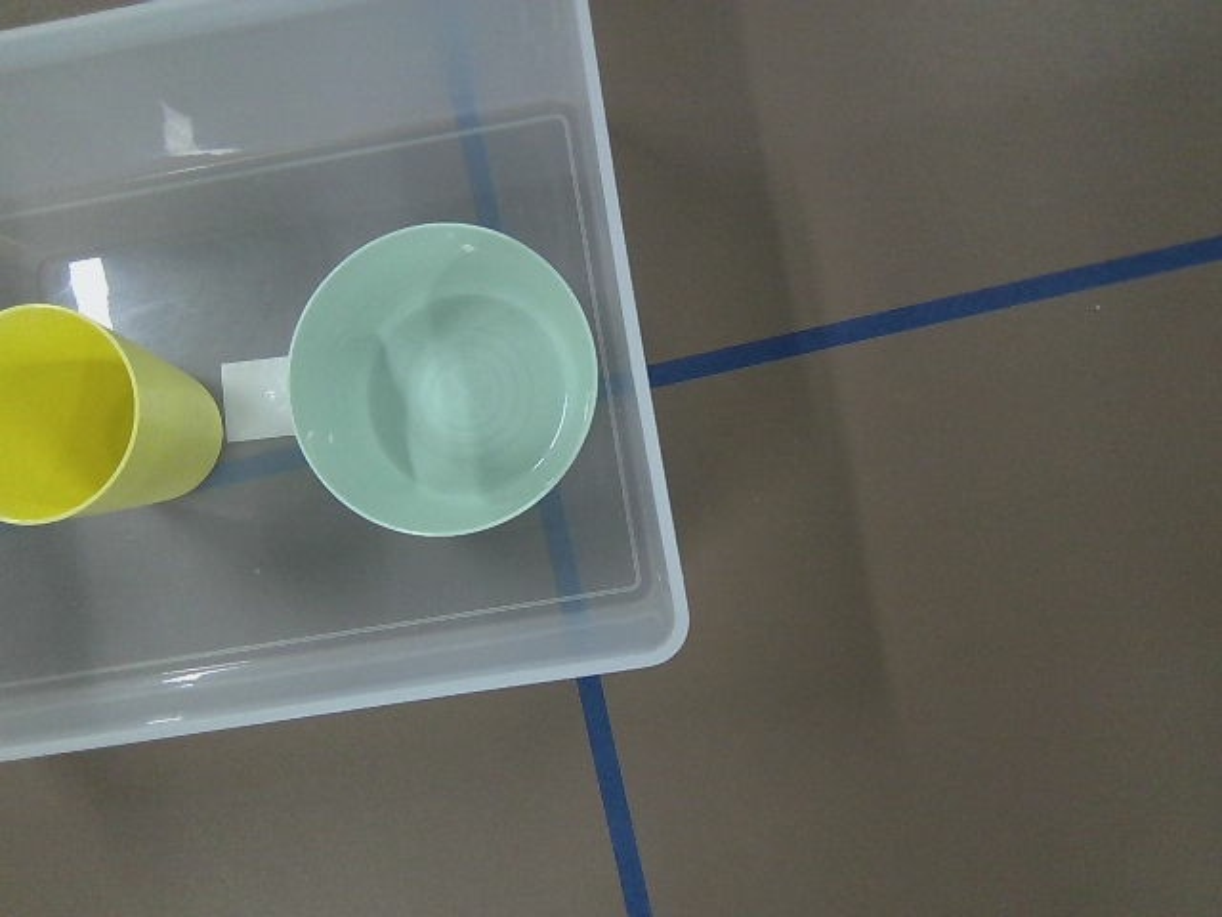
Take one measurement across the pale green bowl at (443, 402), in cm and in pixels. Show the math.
Physical size ~ 12.0 cm
Edges: (442, 224), (442, 535)
Apparent size = 535 - 224 = 311 px
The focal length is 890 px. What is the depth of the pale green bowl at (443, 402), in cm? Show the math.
Depth = focal length * physical size / apparent size = 890 * 12.0 / 311 = 34.3 cm
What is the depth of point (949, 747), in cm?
36.3
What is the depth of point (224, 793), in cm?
37.6
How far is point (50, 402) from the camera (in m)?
0.357
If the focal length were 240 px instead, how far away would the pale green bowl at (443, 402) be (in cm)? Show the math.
Depth = focal length * physical size / apparent size = 240 * 12.0 / 311 = 9.3 cm
